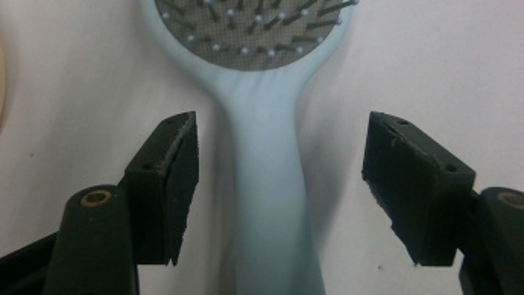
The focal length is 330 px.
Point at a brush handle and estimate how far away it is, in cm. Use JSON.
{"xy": [277, 257], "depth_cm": 8.7}
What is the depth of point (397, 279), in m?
0.115
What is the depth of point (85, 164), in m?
0.113
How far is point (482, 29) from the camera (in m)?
0.131
